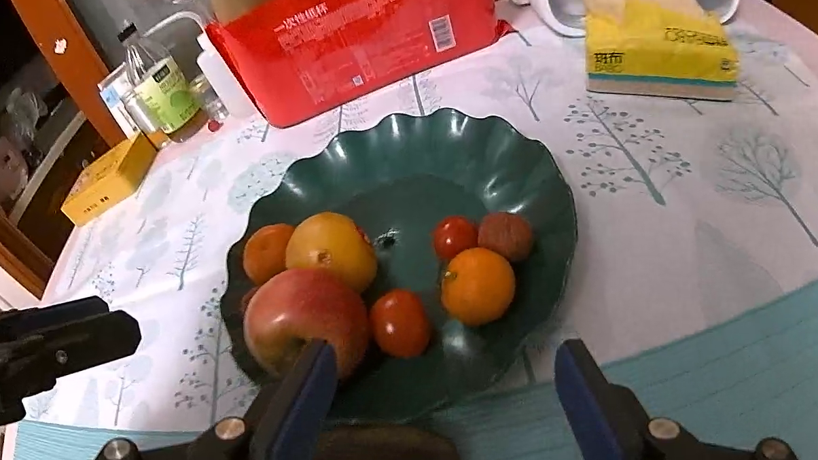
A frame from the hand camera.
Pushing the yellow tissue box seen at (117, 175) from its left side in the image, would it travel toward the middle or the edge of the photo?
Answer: the middle
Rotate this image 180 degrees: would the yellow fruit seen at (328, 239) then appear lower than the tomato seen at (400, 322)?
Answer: yes
